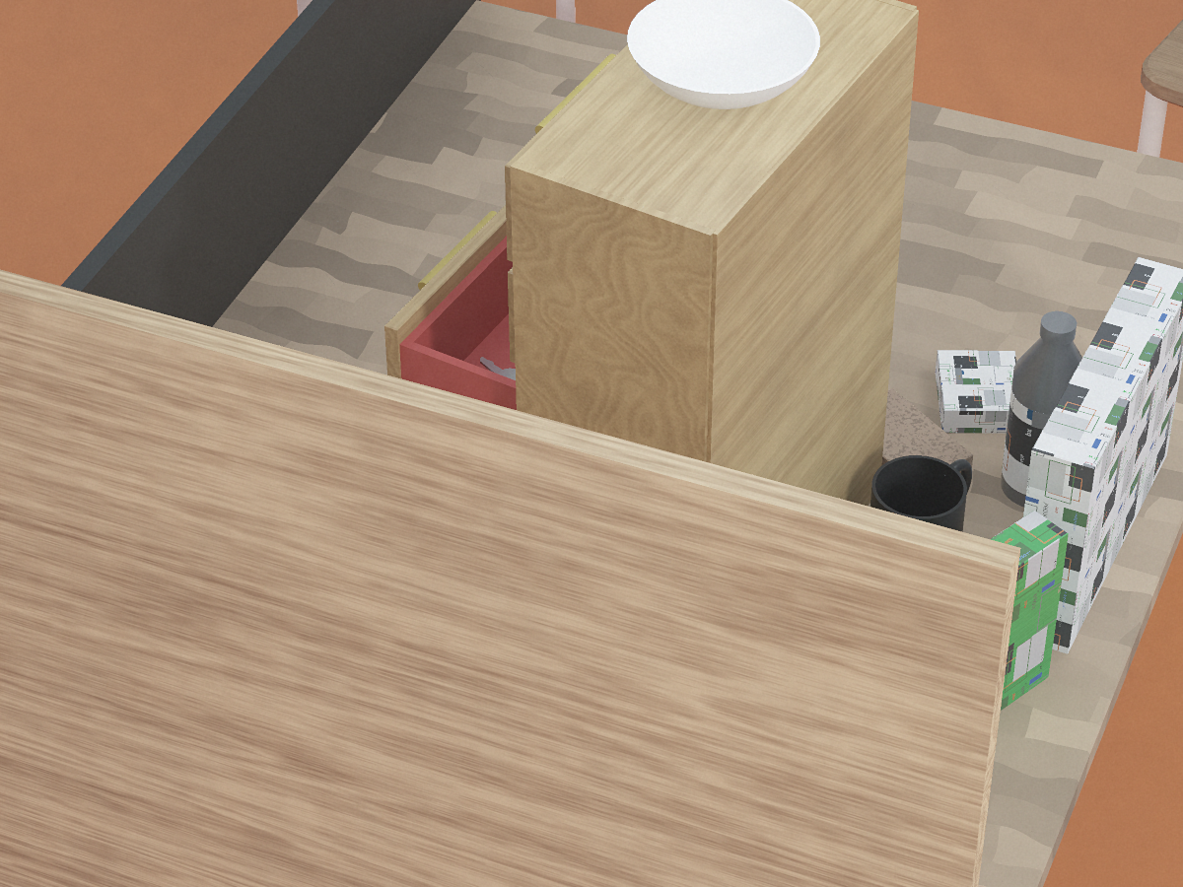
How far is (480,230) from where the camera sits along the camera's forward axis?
2.454 meters

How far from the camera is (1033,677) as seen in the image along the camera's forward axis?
8.074 feet

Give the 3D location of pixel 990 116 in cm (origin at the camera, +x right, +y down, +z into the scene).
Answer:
(57.7, -47.3, 435.0)

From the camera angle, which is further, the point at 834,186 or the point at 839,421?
the point at 839,421

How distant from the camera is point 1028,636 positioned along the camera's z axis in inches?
95.14

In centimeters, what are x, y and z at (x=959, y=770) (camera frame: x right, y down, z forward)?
(22.5, 20.0, 183.8)

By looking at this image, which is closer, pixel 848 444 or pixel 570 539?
pixel 570 539

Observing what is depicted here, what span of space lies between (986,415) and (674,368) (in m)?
0.571

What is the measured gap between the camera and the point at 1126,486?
2.528 metres

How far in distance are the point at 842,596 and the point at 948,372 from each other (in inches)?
38.40

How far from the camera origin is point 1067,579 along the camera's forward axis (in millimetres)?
2448

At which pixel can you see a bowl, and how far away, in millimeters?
(724, 49), 2274 millimeters

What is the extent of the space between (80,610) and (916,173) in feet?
3.953

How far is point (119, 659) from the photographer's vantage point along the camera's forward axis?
2.105m

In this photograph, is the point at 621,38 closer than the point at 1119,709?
Yes

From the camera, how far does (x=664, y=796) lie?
1964 mm

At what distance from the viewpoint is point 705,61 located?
89.08 inches

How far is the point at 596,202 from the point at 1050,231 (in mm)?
904
